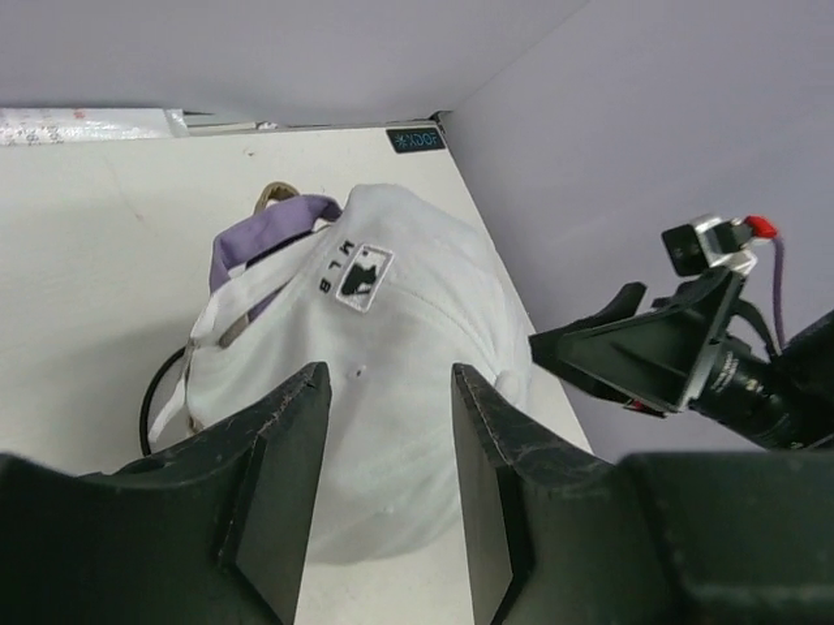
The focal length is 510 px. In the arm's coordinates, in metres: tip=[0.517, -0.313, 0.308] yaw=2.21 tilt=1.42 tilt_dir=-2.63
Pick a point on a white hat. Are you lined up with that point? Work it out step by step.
White hat: at (392, 296)
Spot straight below the gripper: (120, 488)
Gap right in the image ≈ 0.027 m
Gap up in the image ≈ 0.051 m
Image right, in the arm's axes = (cos(yaw), sin(yaw)) = (cos(2.21), sin(2.21)) = (-0.597, 0.803)
Image up, in the arm's axes = (-sin(yaw), cos(yaw)) = (-0.803, -0.597)
Move = gap right × image right + gap up × image up = 0.027 × (-0.597, 0.803) + 0.051 × (-0.803, -0.597) = (-0.057, -0.009) m
Target = tip + move = (0.517, -0.313) + (-0.057, -0.009) = (0.460, -0.322) m
Length of the move = √((-0.057)² + (-0.009)²) = 0.058 m
Lined up (within 0.02 m)? 0.058 ≥ 0.02, so no
